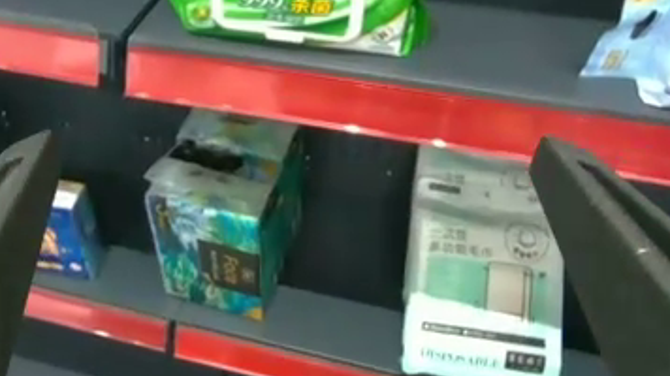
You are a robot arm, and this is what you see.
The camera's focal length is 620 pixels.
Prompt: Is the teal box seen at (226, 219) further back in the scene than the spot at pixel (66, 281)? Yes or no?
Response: No.

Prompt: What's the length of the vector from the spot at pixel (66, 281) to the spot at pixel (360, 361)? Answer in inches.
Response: 14.6 inches or so.

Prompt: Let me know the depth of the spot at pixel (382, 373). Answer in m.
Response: The depth is 0.718 meters.

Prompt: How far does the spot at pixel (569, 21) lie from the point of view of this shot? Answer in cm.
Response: It's 55.2 centimeters away.

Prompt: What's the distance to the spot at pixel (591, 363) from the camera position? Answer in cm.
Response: Close to 78.0 centimeters.

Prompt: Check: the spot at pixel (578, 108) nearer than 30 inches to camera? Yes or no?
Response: Yes.

